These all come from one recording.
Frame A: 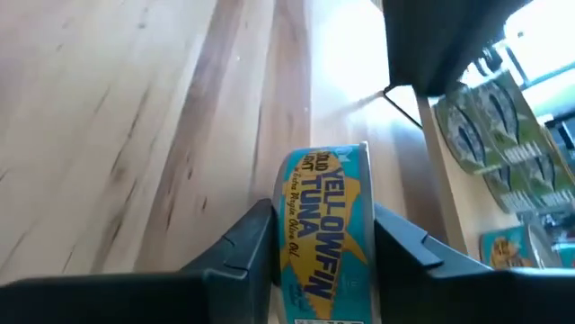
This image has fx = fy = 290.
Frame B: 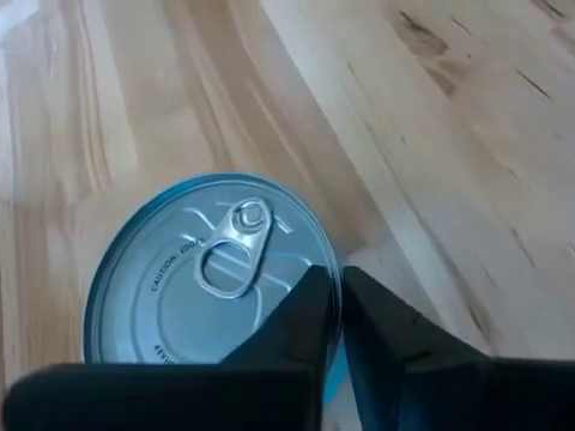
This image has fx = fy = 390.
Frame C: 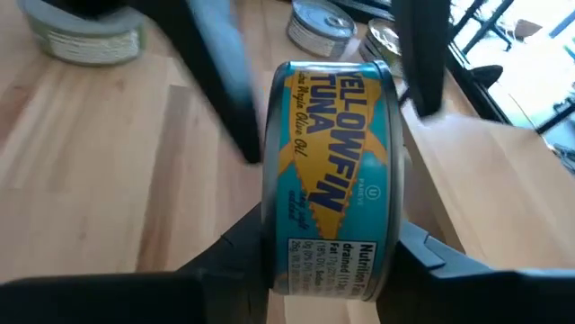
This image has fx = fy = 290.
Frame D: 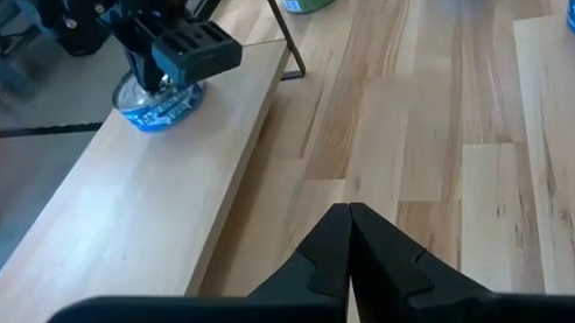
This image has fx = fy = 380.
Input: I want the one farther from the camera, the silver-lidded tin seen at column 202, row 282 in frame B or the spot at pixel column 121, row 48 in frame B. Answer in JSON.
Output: {"result": "spot at pixel column 121, row 48 in frame B"}
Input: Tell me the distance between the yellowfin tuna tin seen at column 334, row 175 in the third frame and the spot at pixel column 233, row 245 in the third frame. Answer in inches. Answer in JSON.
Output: {"result_in": 1.2}
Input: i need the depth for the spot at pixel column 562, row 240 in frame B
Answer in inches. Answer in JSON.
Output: {"result_in": 4.1}
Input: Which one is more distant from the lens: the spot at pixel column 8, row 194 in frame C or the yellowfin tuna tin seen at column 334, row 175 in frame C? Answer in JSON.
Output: {"result": "spot at pixel column 8, row 194 in frame C"}
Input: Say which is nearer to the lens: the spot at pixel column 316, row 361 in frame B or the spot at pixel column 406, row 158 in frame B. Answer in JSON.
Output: {"result": "spot at pixel column 316, row 361 in frame B"}
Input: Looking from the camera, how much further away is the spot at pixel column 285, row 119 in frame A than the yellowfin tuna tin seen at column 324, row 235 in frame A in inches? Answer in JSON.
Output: {"result_in": 4.3}
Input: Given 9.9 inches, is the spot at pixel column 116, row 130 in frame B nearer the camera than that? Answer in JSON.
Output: {"result": true}
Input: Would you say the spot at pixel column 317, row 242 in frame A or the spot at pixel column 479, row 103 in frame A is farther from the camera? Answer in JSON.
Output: {"result": "spot at pixel column 479, row 103 in frame A"}
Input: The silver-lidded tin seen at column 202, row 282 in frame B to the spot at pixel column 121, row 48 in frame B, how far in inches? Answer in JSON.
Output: {"result_in": 5.1}
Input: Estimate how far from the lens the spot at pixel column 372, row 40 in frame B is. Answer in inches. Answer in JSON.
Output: {"result_in": 5.6}
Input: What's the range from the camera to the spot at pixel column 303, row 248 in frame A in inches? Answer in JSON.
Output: {"result_in": 3.5}
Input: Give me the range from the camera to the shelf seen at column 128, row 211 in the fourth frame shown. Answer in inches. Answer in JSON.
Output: {"result_in": 12.4}
